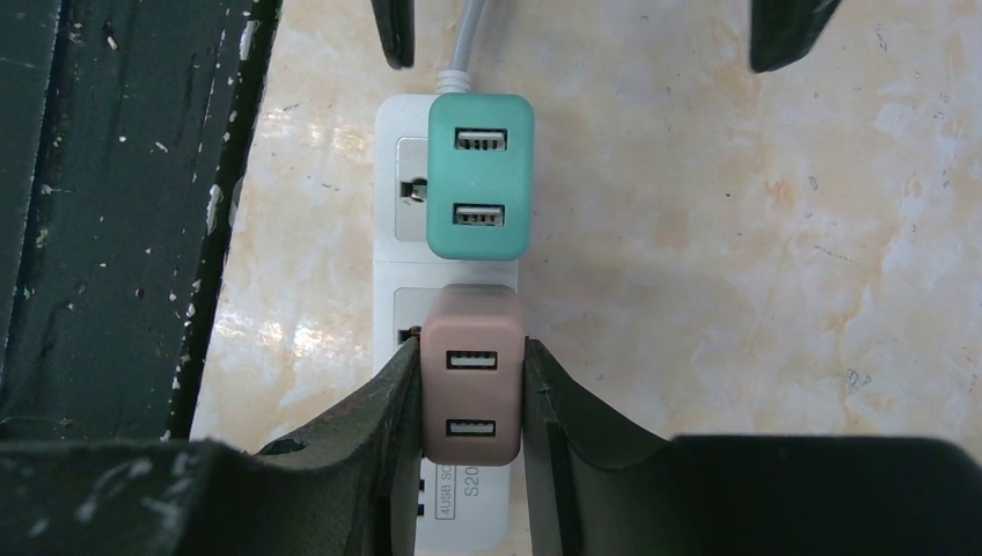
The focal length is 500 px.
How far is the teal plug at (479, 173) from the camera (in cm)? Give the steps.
True size ~ 3.9 cm
Edges: (477, 258), (482, 94)
Apparent size = sqrt((482 - 477)**2 + (258 - 94)**2) = 164 px
Depth = focal length * true size / apparent size = 500 * 3.9 / 164 = 11.9 cm
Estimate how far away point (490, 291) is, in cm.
14.0
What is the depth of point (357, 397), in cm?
9.9
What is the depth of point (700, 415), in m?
0.212
